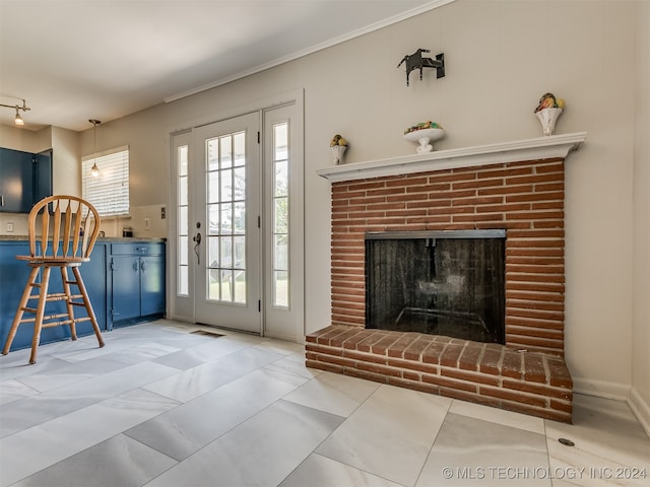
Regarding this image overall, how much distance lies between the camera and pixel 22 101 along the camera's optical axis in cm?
388

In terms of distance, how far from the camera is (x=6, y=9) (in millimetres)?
2367

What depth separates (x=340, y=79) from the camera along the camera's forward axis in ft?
8.86

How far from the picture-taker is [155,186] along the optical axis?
13.1 feet

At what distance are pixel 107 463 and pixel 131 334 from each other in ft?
6.94

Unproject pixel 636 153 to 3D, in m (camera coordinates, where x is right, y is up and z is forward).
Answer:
(1.60, 0.46, 1.77)

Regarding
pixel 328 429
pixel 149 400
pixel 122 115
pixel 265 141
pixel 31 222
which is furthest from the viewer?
pixel 122 115

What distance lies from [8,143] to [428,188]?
5.54m

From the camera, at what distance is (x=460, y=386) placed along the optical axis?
5.94ft

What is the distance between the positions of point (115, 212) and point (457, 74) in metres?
4.30

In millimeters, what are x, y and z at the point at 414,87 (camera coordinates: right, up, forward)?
(625, 1084, 2396)

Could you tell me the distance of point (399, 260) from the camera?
8.13ft

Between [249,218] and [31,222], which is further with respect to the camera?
[249,218]

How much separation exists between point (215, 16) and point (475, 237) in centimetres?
234

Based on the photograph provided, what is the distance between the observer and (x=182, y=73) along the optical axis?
3.26 m

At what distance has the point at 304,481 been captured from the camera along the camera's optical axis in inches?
46.9

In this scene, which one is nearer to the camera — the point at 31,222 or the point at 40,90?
the point at 31,222

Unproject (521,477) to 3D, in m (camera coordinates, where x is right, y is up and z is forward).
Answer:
(0.69, -0.83, 1.22)

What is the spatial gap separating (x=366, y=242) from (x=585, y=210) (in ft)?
4.34

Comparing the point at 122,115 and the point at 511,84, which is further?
the point at 122,115

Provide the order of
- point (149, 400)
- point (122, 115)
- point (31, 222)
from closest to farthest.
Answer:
point (149, 400)
point (31, 222)
point (122, 115)

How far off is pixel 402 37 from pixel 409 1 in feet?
0.69

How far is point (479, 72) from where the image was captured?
7.16 feet
